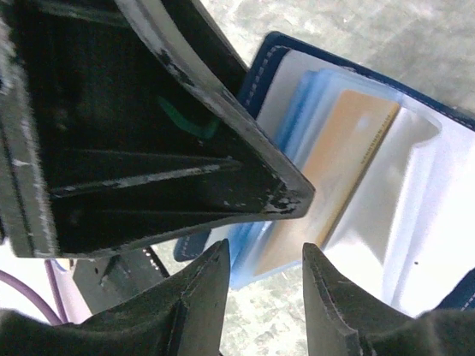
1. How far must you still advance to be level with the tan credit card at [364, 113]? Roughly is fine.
2 in
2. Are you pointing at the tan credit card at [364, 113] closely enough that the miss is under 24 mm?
no
